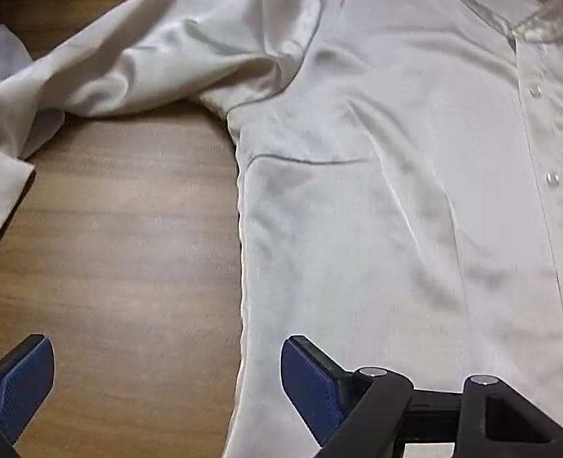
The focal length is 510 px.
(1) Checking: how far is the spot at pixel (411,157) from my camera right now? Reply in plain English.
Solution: By my estimate, the spot at pixel (411,157) is 32.7 cm from the camera.
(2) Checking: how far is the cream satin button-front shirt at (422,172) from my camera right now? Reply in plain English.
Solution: By my estimate, the cream satin button-front shirt at (422,172) is 32.3 cm from the camera.
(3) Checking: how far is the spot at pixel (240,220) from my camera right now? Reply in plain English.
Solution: By my estimate, the spot at pixel (240,220) is 28.0 cm from the camera.
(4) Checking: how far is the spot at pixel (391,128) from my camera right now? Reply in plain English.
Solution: By my estimate, the spot at pixel (391,128) is 33.5 cm from the camera.
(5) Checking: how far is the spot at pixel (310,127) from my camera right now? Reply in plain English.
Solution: By my estimate, the spot at pixel (310,127) is 32.3 cm from the camera.
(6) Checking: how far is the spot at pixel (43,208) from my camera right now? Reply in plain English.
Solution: By my estimate, the spot at pixel (43,208) is 27.7 cm from the camera.
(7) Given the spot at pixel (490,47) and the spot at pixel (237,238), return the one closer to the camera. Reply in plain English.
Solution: Comparing the spot at pixel (490,47) with the spot at pixel (237,238), the nearer to the camera is the spot at pixel (237,238).
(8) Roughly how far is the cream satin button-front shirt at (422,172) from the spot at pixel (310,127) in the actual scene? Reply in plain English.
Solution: The 3D distance between the cream satin button-front shirt at (422,172) and the spot at pixel (310,127) comes to 7.7 cm.
